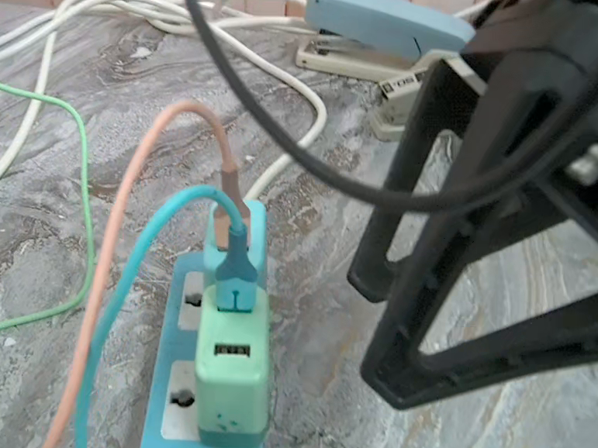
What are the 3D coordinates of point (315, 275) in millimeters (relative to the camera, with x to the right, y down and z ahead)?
(7, 28, 305)

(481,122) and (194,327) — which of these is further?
(194,327)

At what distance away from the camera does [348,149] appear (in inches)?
15.46

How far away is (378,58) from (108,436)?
348 millimetres

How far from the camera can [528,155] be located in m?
0.10

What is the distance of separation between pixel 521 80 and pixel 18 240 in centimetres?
29.9

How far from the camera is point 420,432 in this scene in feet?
0.81

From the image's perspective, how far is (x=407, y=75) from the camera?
407mm

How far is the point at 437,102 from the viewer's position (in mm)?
171

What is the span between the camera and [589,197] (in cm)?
11.2

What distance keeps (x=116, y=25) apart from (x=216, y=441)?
1.476 ft

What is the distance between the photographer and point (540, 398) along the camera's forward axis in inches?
10.41

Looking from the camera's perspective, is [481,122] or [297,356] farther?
[297,356]

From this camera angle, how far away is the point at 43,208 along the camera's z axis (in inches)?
12.94

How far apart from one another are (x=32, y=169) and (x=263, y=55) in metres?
0.23

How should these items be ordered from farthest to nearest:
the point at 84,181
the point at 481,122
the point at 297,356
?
1. the point at 84,181
2. the point at 297,356
3. the point at 481,122

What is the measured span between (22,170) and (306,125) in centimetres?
21.4

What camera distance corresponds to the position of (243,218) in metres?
0.20

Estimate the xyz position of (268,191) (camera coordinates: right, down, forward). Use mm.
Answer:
(-23, -21, 354)

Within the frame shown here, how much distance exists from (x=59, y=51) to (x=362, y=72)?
28.8 centimetres

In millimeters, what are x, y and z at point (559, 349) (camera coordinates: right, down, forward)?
(58, 26, 127)

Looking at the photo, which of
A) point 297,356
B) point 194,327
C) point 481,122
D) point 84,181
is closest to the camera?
point 481,122

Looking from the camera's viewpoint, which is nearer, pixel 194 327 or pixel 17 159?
pixel 194 327
